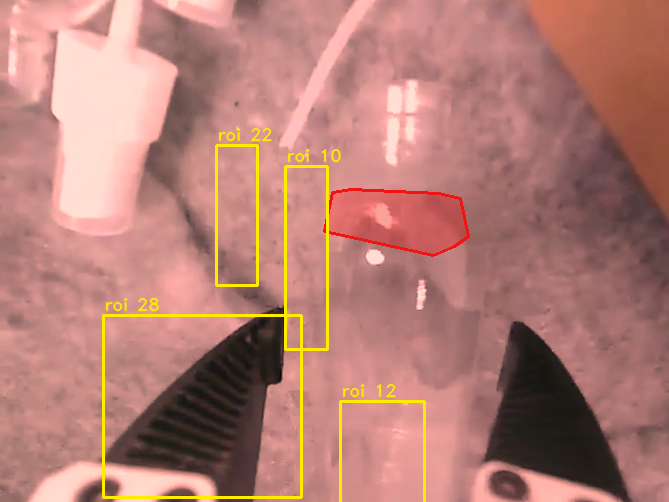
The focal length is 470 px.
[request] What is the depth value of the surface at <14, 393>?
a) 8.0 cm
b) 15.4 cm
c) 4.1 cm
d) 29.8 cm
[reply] b
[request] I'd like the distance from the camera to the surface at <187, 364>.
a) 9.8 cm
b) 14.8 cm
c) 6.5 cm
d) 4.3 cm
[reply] b
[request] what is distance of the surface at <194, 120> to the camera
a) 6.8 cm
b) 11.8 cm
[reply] b
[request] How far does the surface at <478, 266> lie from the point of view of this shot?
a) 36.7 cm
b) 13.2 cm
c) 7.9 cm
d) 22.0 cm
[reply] b
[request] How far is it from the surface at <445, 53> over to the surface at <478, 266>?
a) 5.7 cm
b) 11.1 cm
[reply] a
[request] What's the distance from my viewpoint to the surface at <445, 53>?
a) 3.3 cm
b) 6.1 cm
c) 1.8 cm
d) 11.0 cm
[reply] d
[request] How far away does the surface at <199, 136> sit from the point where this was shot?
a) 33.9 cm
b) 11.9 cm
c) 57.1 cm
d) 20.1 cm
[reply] b
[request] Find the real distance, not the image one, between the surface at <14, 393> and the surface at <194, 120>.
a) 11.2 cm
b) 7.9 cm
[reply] a
